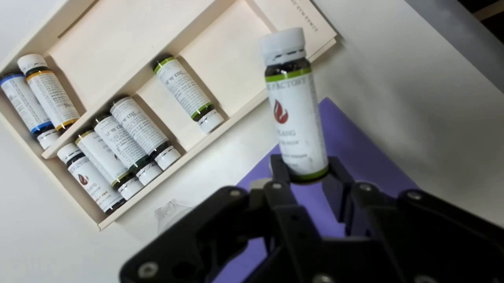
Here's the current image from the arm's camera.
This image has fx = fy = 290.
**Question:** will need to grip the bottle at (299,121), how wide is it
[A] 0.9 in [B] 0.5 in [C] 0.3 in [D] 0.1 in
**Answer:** A

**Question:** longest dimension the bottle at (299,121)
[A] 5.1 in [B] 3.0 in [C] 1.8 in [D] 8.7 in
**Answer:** B

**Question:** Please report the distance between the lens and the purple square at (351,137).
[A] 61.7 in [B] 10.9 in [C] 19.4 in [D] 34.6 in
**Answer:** B

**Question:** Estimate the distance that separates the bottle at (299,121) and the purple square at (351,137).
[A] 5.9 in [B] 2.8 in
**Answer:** A

